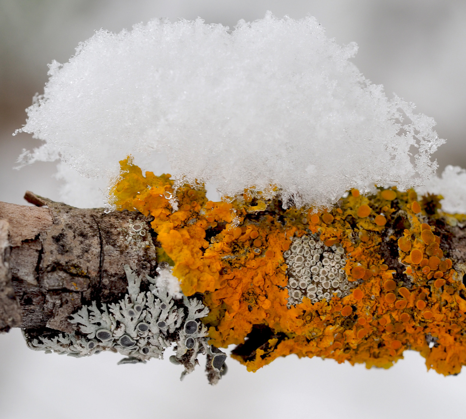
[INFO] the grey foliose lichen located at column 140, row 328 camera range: 6.9 cm
